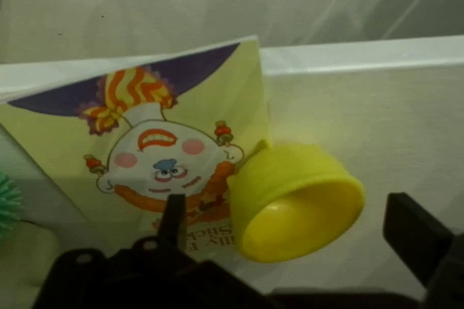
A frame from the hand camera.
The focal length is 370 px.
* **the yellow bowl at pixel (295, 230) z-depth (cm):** 17.5
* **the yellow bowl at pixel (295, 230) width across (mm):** 56
